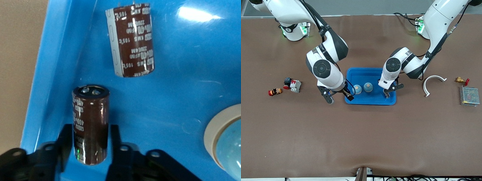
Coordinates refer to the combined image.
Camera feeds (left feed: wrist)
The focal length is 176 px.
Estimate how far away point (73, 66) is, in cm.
14.5
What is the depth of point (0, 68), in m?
0.160
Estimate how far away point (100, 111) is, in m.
0.131
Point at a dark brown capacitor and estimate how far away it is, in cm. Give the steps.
Location: (90, 124)
Edge pixels: (90, 84), (90, 165)
Apparent span = 165 - 84 = 81 px
True span ~ 6.6 cm
Distance = focal length * true span / apparent span = 176 * 6.6 / 81 = 14.3 cm
